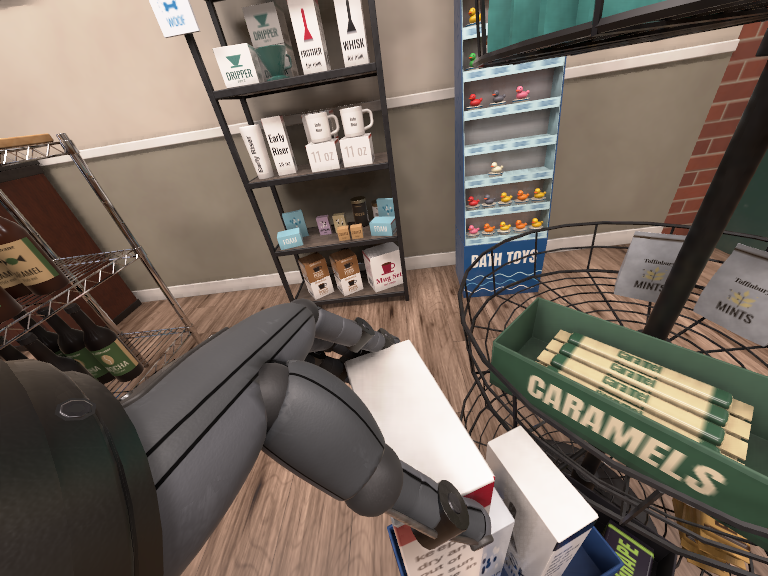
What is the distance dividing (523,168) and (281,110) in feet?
3.45

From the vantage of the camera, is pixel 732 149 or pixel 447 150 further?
pixel 447 150

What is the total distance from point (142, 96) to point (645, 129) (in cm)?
219.3

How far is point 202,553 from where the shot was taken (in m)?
0.71

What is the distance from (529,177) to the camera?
1114 mm

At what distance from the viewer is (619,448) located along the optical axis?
28.3 centimetres

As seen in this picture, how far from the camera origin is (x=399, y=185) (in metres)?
1.43

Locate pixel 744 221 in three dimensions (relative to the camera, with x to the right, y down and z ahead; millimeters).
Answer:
(1624, -300, 1311)

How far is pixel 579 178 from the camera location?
1.41 meters

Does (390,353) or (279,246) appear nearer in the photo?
(390,353)

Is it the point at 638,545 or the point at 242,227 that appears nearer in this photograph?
the point at 638,545

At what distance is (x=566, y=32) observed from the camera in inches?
5.71

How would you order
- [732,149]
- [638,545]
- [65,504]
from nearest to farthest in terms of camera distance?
[65,504], [732,149], [638,545]

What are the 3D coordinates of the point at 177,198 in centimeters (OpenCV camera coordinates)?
(-104.4, -45.2, 147.1)

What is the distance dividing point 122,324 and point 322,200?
1338 millimetres

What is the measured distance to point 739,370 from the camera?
27.7 cm

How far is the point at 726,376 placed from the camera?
0.29 metres

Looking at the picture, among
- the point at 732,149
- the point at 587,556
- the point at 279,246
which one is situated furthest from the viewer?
the point at 279,246

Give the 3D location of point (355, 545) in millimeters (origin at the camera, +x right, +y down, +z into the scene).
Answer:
(-66, 599, 677)

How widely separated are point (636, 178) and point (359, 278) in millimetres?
1430

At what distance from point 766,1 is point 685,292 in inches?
10.82

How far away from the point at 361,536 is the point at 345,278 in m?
0.96

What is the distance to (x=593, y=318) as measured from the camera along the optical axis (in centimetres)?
35.8
